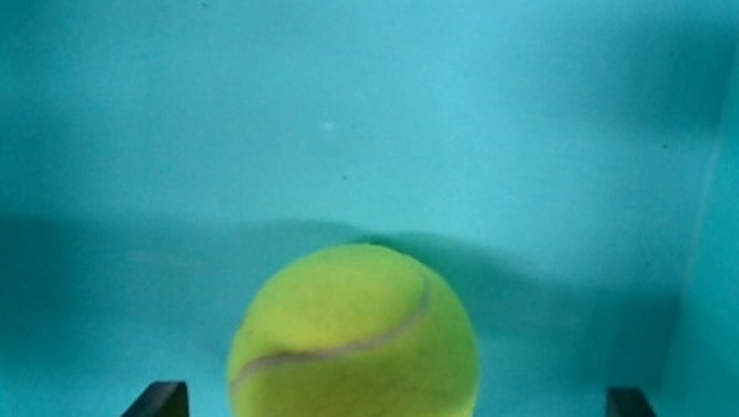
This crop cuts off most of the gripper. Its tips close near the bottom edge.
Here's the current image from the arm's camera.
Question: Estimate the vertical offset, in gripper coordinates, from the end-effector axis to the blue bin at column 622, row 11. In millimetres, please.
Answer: 91 millimetres up

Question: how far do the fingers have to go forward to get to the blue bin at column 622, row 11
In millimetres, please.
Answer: 31 millimetres

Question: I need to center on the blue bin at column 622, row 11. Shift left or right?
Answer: right

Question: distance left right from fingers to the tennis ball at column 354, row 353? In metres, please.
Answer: 0.011 metres to the left

